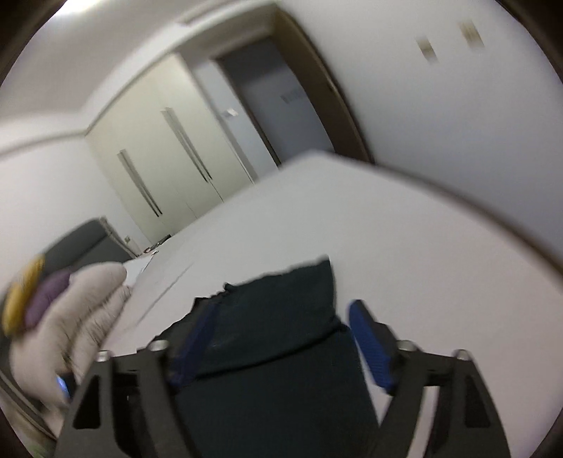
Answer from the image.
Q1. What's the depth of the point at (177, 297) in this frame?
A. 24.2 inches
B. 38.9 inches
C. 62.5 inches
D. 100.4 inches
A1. A. 24.2 inches

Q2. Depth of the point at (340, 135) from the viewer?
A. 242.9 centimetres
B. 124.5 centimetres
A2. A. 242.9 centimetres

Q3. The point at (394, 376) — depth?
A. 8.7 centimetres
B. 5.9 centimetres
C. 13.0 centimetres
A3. B. 5.9 centimetres

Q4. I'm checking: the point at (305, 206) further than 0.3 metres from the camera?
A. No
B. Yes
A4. B. Yes

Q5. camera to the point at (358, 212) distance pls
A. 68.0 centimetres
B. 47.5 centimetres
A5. B. 47.5 centimetres

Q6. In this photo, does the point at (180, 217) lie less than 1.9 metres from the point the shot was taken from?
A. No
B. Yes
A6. A. No

